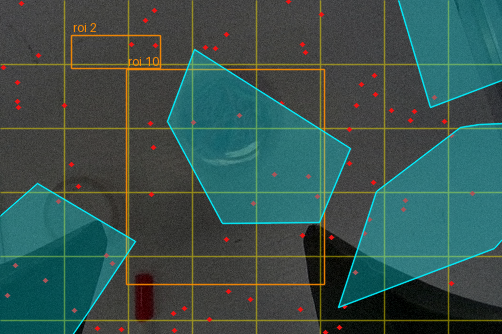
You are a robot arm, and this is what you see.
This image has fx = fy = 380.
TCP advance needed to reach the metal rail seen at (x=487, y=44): 16.2 cm
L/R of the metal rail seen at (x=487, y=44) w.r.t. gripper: right
